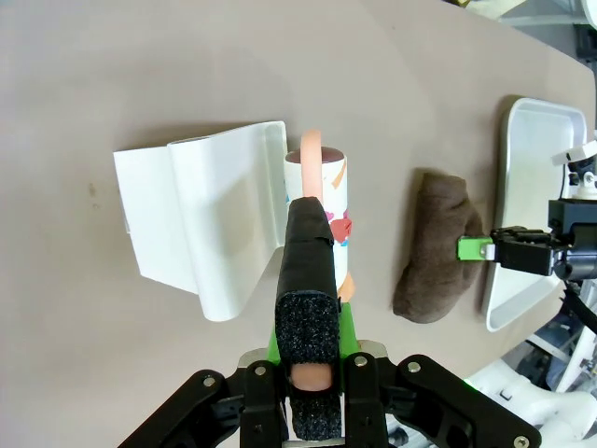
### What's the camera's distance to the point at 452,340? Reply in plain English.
The range from the camera to the point at 452,340 is 49.1 centimeters.

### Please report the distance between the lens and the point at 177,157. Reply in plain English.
From the lens, the point at 177,157 is about 16.2 centimeters away.

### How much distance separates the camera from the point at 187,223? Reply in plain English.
The point at 187,223 is at a depth of 17.6 centimeters.

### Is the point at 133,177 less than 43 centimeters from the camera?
Yes

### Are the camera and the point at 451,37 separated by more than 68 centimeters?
No

